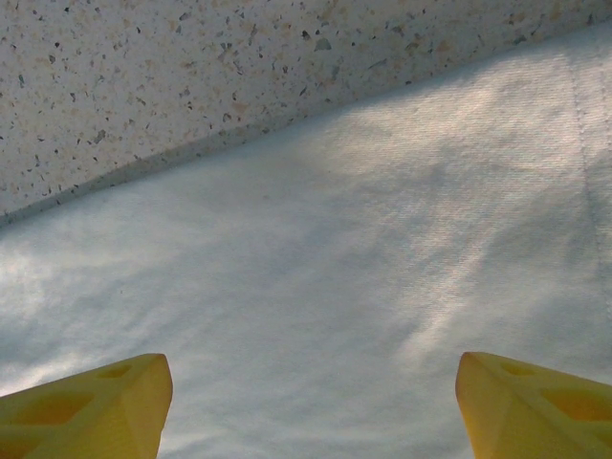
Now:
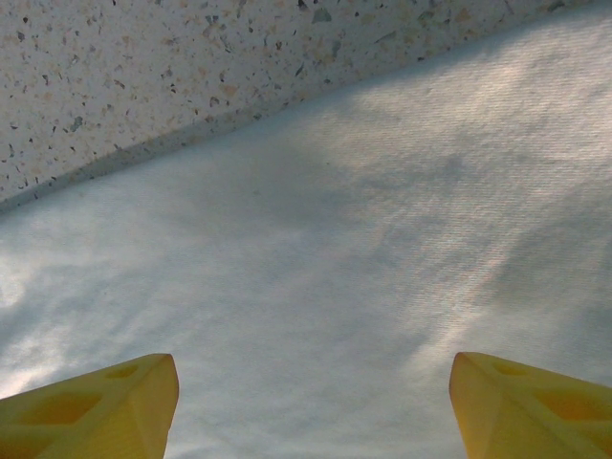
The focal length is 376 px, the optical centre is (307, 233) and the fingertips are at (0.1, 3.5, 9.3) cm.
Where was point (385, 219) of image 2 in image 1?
[379, 221]
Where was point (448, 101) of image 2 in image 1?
[433, 119]
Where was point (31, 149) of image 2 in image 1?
[55, 159]
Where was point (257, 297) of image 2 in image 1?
[264, 292]
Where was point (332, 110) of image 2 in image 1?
[333, 126]
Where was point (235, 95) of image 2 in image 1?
[246, 111]
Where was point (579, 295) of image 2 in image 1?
[547, 285]
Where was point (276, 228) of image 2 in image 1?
[283, 228]
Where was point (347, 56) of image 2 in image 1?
[345, 79]
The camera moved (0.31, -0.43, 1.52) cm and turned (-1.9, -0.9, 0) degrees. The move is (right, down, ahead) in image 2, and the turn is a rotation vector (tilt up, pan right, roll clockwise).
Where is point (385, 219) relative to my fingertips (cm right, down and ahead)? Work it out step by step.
Match in image 1: (379, 221)
Lens distortion: small
With the camera's turn undone = (379, 221) rotated by (1.9, 0.9, 0) degrees = (385, 208)
Parallax in y = 208 - 219 = -11 px
Pixels from centre = 208 - 233 = -25 px
Depth = (focal length * move down - pixels from centre * move ahead) / parallax = (376 * (-0.43) - (-25) * 1.52) / (-11) = (-161.68 - (-38)) / (-11) = -123.68 / (-11) = 11.2 cm
Right of the camera = (x - centre x) * depth / focal length = (385 - 307) * 11.2 / 376 = 2.3 cm
Down from the camera = (y - centre y) * depth / focal length = (219 - 233) * 11.2 / 376 = -0.4 cm
Offset = (right, down, depth) - fingertips = (2.3, -0.4, 11.2) - (0.1, 3.5, 9.3) = (2.2, -3.9, 1.9) cm
Between the fingers? no
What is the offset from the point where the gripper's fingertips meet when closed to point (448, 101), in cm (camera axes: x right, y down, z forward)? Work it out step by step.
Match in image 1: (433, 119)
Lens distortion: small
With the camera's turn undone = (433, 119) rotated by (1.9, 0.9, 0) degrees = (441, 105)
Parallax in x = 441 - 448 = -7 px, too small to triangulate
Depth ≈ 10.3 cm
Right of the camera = (x - centre x) * depth / focal length = (448 - 307) * 10.3 / 376 = 3.9 cm
Down from the camera = (y - centre y) * depth / focal length = (101 - 233) * 10.3 / 376 = -3.6 cm
Offset = (right, down, depth) - fingertips = (3.9, -3.6, 10.3) - (0.1, 3.5, 9.3) = (3.8, -7.1, 1.0) cm
Between the fingers? no
